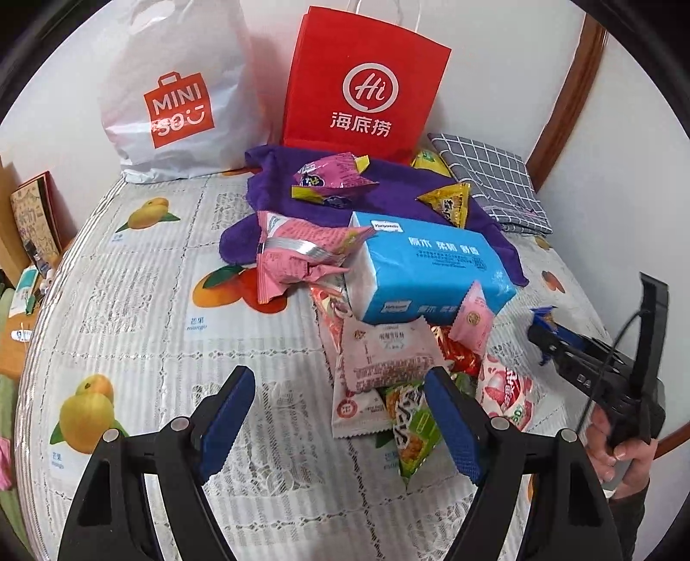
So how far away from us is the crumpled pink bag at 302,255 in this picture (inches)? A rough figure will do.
around 7 in
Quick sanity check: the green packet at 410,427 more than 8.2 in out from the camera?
no
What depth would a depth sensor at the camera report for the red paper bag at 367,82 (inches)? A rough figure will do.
around 11 in
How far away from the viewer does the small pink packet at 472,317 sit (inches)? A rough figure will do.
around 7 in
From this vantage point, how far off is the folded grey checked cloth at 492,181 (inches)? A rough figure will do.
around 18 in
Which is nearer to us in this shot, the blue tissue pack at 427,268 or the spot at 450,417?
the spot at 450,417
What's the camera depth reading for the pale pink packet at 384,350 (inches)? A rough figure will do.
around 7 in
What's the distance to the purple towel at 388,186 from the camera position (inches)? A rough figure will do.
around 16 in
